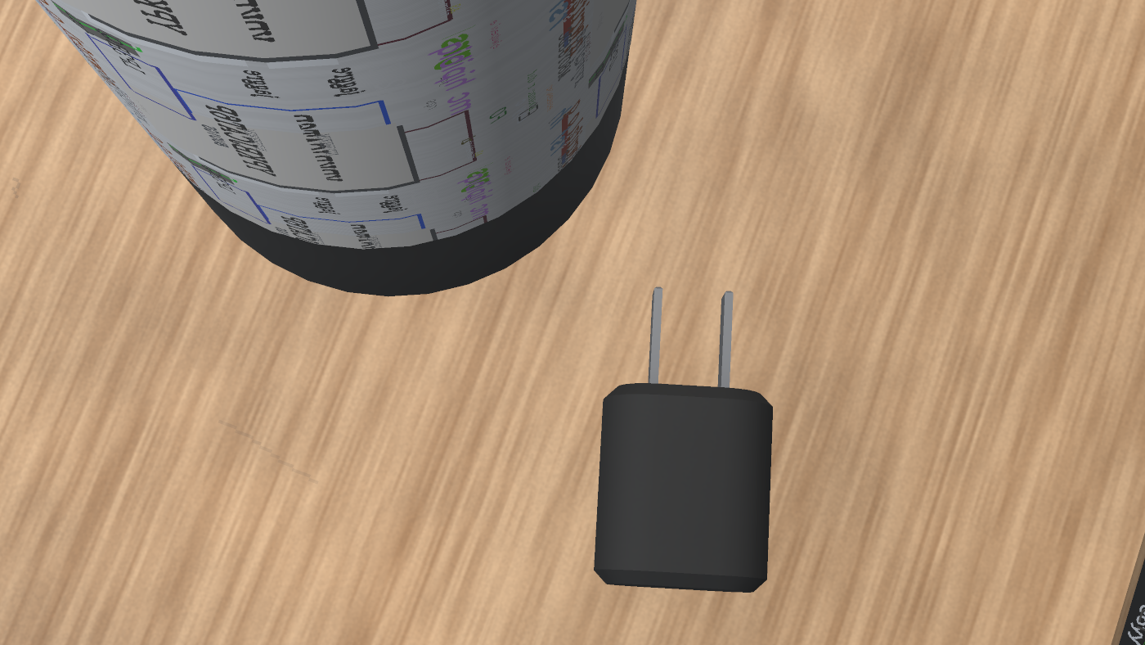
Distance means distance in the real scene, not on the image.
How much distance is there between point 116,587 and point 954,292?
165 millimetres

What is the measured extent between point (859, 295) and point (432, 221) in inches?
3.66

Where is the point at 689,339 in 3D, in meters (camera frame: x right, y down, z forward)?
(0.022, 0.003, 0.302)

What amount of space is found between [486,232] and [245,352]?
2.32 inches

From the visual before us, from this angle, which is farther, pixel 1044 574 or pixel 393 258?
pixel 1044 574

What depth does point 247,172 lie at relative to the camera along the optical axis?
0.738 ft

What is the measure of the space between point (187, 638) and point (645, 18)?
145mm

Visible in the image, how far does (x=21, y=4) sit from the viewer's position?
0.31 m

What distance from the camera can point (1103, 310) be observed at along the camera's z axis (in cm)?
30.4

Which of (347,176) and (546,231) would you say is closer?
(347,176)

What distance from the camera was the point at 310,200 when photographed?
0.23 metres

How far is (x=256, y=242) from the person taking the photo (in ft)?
0.94

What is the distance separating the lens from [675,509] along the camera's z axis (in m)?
0.27

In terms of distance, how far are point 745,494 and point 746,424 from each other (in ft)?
0.04

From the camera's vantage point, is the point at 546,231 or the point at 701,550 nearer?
the point at 701,550

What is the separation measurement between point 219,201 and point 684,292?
0.09 m

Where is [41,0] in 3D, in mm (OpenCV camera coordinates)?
(-61, -37, 185)

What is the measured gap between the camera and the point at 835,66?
12.27 inches

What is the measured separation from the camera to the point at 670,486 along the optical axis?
0.27 m

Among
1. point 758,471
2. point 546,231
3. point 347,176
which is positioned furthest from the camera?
point 546,231

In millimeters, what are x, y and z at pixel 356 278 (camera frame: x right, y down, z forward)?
(-39, -8, 289)

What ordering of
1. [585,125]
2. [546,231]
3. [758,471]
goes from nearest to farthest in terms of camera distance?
1. [585,125]
2. [758,471]
3. [546,231]

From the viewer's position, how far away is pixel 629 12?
9.51 inches
